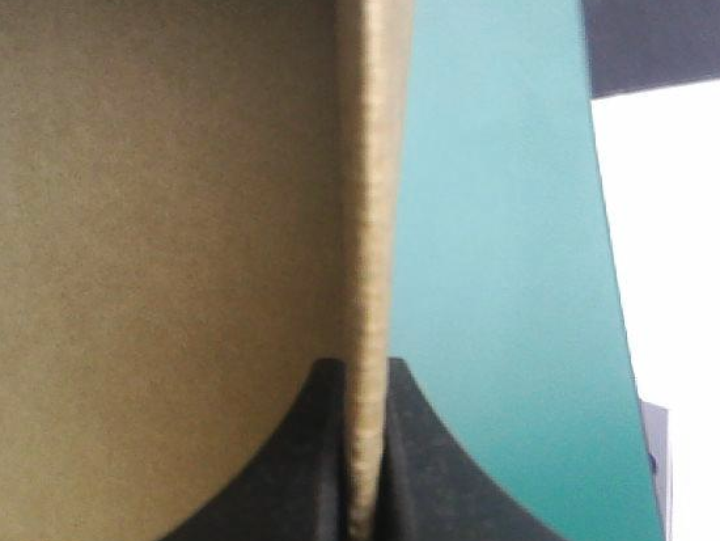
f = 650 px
**Question:** what is distance of pixel (389,478) to the camera
[A] 0.082 meters [B] 0.021 meters [C] 0.042 meters
**Answer:** A

**Question:** What is the distance between the camera and pixel (195,533)?
[A] 0.068 meters [B] 0.316 meters [C] 0.146 meters [D] 0.032 meters
**Answer:** A

**Question:** Would you say pixel (468,486) lies more than 0.1 meters from where the camera is?
[A] No [B] Yes
**Answer:** A

